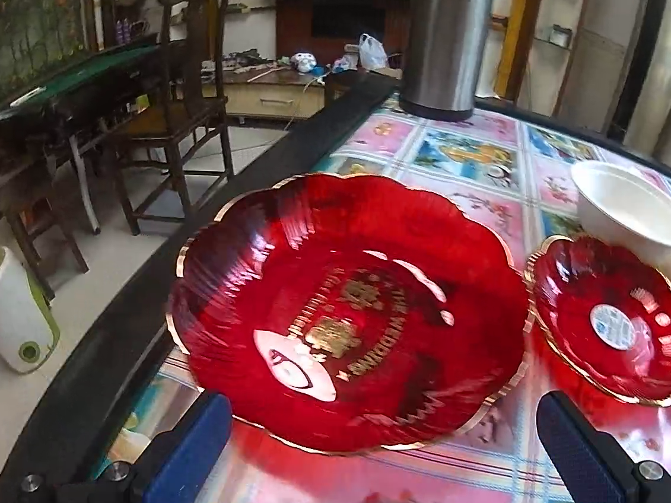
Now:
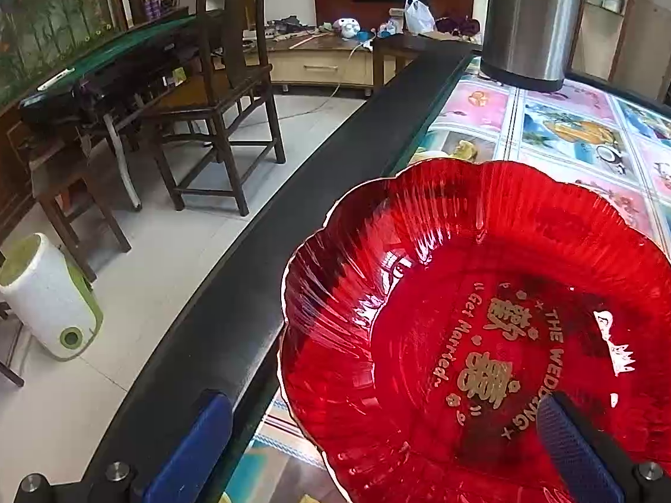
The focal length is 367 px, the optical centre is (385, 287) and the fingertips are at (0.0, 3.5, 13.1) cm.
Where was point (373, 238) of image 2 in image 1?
[253, 232]
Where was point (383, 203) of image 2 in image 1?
[264, 207]
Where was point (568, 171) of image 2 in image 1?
[449, 186]
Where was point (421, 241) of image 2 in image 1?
[294, 236]
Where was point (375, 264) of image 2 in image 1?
[251, 252]
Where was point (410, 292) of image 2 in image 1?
[281, 273]
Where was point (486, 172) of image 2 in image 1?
[353, 184]
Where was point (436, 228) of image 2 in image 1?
[308, 226]
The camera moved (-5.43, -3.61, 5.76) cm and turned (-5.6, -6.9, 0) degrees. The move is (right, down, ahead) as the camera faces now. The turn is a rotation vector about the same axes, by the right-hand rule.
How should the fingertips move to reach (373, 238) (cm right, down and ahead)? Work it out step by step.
Same point in image 1: (253, 232)
Lens distortion: too large to triangulate
Estimated depth ≈ 18.3 cm
Right of the camera = (x - centre x) × depth / focal length = (373 - 385) × 18.3 / 367 = -0.6 cm
Down from the camera = (y - centre y) × depth / focal length = (238 - 287) × 18.3 / 367 = -2.4 cm
Offset = (right, down, depth) - fingertips = (-0.6, -2.4, 18.3) - (0.0, 3.5, 13.1) = (-0.6, -5.9, 5.2) cm
Between the fingers? no
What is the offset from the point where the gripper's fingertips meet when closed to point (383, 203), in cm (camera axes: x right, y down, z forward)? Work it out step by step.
Same point in image 1: (264, 207)
Lens distortion: too large to triangulate
Estimated depth ≈ 18.5 cm
Right of the camera = (x - centre x) × depth / focal length = (383 - 385) × 18.5 / 367 = -0.1 cm
Down from the camera = (y - centre y) × depth / focal length = (203 - 287) × 18.5 / 367 = -4.2 cm
Offset = (right, down, depth) - fingertips = (-0.1, -4.2, 18.5) - (0.0, 3.5, 13.1) = (-0.1, -7.7, 5.4) cm
Between the fingers? no
